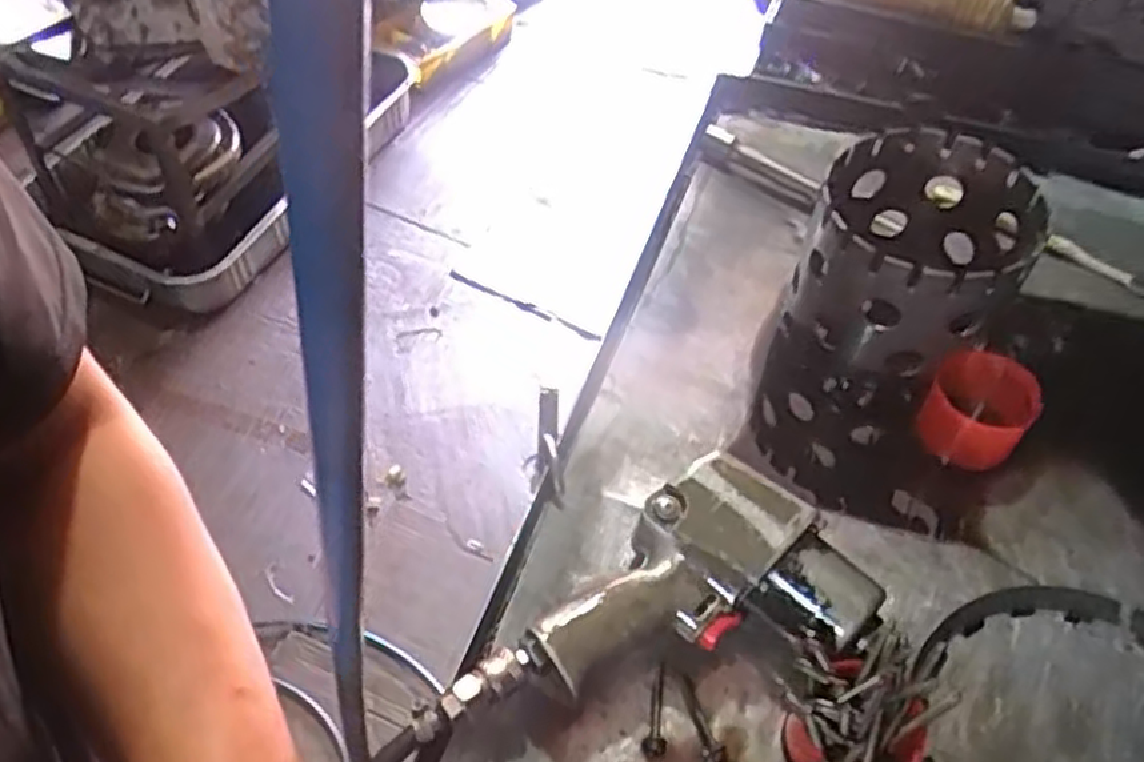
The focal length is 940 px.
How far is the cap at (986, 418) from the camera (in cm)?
63.7
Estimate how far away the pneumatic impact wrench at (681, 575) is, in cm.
52.4
